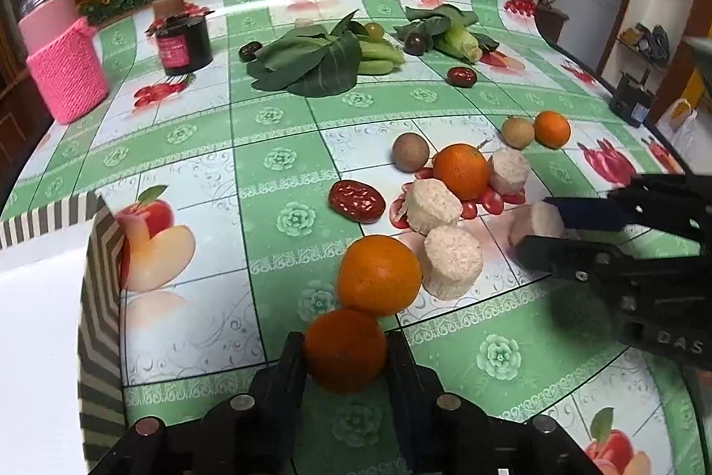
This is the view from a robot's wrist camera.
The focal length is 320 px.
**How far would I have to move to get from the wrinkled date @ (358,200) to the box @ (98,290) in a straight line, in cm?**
12.8 cm.

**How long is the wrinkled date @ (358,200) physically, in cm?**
2.9 cm.

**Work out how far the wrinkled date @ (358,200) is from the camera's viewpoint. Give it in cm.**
15.3 cm.

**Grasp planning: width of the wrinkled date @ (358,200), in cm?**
1.9 cm.

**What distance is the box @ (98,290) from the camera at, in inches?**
4.3 in.

